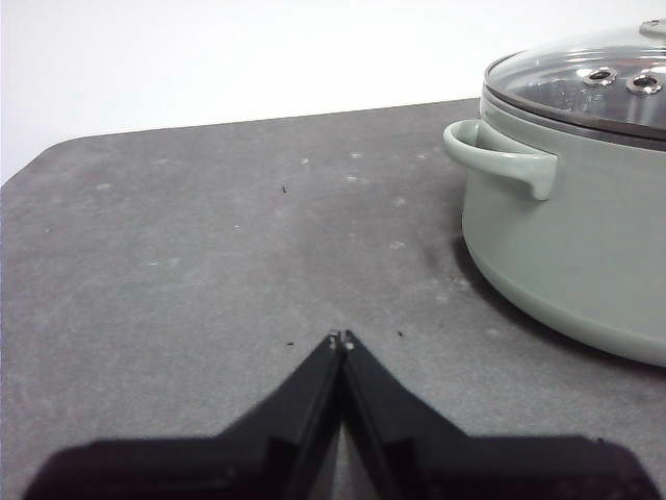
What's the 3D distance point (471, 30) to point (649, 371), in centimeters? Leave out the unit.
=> 61.9
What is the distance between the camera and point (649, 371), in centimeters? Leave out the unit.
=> 27.0
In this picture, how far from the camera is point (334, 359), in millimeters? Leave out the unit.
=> 110
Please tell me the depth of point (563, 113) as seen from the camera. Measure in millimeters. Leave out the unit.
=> 232
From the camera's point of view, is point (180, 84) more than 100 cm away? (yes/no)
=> No.
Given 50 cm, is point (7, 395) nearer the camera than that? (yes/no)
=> Yes.
